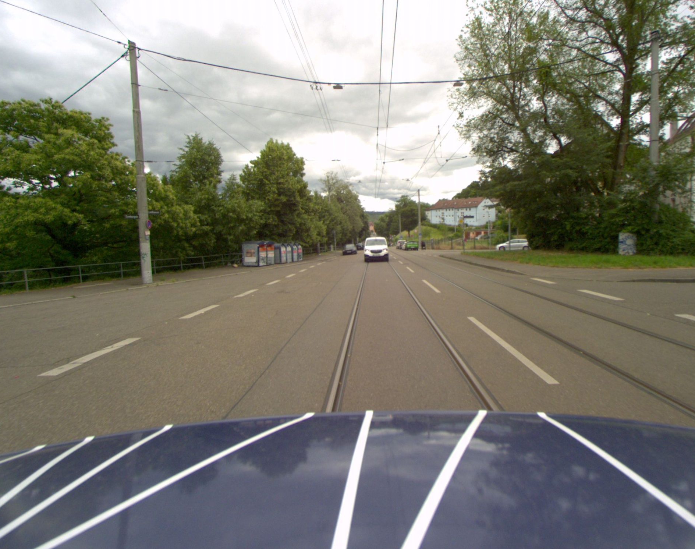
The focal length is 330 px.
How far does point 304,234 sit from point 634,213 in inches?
1137

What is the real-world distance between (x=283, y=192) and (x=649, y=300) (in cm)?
2940

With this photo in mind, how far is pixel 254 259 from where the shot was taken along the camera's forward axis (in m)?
25.5

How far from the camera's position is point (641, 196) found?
14.4 metres

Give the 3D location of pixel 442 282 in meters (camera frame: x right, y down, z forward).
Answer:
(3.69, 0.26, 12.78)

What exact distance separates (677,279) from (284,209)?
29.1m

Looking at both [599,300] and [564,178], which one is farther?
[564,178]

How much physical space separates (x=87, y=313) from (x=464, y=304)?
10.4 m

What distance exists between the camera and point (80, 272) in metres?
16.9

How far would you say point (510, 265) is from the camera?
16581mm

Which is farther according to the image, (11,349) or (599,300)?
(599,300)

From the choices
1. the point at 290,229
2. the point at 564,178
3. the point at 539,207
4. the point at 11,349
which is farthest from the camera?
the point at 290,229

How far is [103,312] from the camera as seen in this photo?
32.6ft

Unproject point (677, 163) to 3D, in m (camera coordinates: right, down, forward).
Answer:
(14.27, -4.77, 13.11)

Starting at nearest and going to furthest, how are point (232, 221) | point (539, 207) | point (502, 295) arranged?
point (502, 295) → point (539, 207) → point (232, 221)

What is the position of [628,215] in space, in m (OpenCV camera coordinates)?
(14.13, -2.94, 15.67)

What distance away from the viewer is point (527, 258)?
710 inches

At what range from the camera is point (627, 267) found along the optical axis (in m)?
11.5

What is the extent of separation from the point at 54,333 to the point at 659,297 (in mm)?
14144

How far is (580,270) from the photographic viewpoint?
1255 cm

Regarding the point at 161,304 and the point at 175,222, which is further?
the point at 175,222

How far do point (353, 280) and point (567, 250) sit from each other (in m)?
14.7

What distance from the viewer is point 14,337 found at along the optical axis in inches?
302
